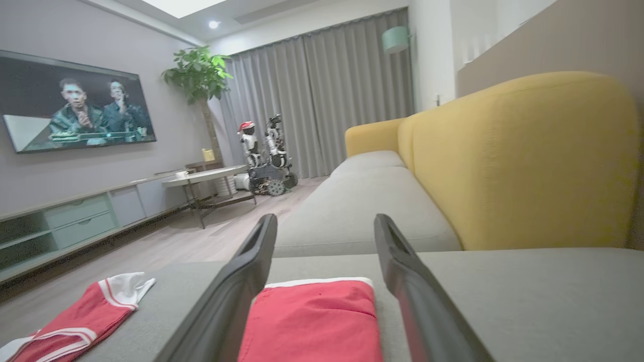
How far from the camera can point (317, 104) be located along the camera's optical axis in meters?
3.72

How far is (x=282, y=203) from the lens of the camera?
262.1 cm

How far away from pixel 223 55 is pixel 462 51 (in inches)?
137.10

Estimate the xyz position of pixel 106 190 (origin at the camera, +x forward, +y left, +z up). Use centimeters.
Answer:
(192.9, 172.5, 8.6)

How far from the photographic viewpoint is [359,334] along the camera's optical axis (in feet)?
0.84

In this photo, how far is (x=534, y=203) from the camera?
1.644 ft

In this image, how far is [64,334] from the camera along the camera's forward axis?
1.151 ft

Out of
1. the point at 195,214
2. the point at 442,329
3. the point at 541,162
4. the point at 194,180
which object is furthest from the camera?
the point at 195,214

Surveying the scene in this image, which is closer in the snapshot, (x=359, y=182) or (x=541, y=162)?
(x=541, y=162)

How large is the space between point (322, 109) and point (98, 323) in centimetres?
372.0

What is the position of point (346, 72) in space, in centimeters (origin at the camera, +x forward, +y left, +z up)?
(351.7, -33.6, 184.5)

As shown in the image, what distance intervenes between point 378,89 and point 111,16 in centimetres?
312.9

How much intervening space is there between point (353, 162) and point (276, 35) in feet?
8.66

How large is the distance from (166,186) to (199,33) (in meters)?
2.60

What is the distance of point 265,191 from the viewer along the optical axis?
3.18m

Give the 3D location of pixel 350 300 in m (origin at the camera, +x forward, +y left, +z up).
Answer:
(0.298, -0.033, -0.119)

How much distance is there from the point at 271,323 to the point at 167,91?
142.69 inches

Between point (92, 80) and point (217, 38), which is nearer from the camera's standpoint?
point (92, 80)

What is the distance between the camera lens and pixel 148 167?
266.6 cm

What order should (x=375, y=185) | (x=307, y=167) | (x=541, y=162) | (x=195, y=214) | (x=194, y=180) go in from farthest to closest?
(x=307, y=167) → (x=195, y=214) → (x=194, y=180) → (x=375, y=185) → (x=541, y=162)

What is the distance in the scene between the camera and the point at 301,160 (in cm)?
399.5

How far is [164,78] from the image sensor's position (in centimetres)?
298.1
